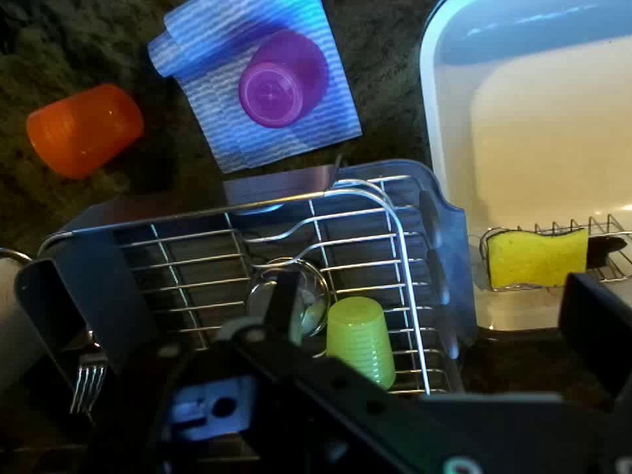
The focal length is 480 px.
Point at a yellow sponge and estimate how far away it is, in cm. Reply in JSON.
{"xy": [532, 259], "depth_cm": 59.0}
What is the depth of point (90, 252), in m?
0.473
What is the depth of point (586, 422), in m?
0.089
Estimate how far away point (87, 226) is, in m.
0.445
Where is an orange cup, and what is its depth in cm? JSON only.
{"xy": [85, 127], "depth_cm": 45.7}
